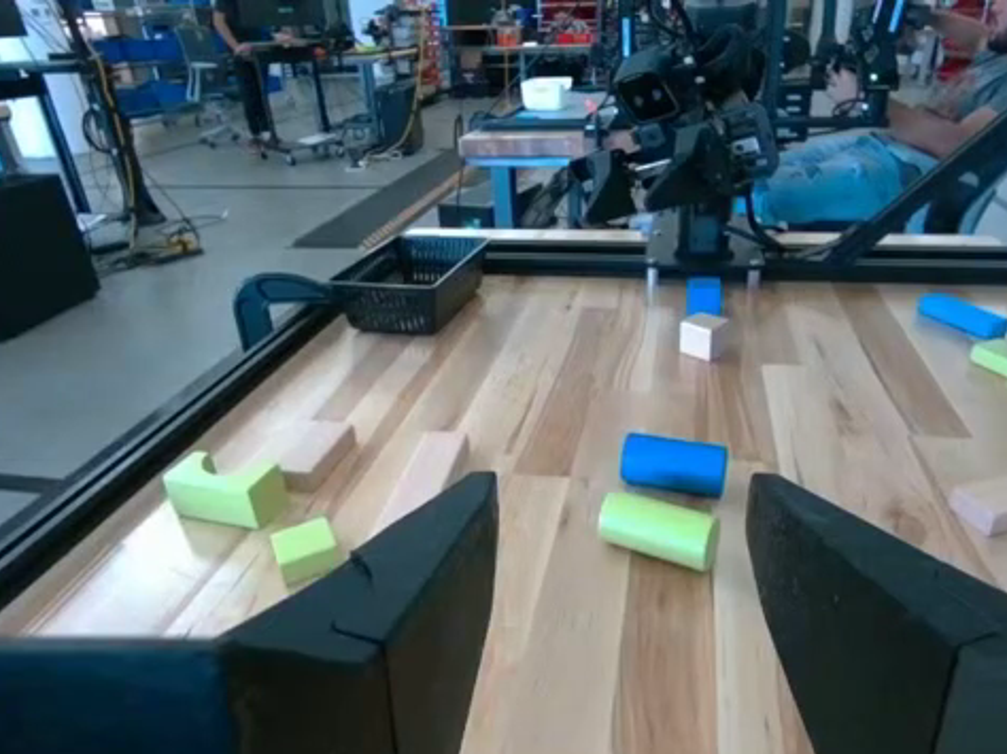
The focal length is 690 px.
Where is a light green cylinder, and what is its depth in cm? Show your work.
Position in the image: (668, 532)
Endpoints: (600, 513), (714, 545)
Size in the image = sqrt((714 - 600)**2 + (545 - 513)**2) = 118 px
Actual size ~ 6.4 cm
Distance = focal length * actual size / size in the image = 690 * 6.4 / 118 = 37.4 cm
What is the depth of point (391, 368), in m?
0.592
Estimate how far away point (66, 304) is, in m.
3.163
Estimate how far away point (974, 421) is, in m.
0.486
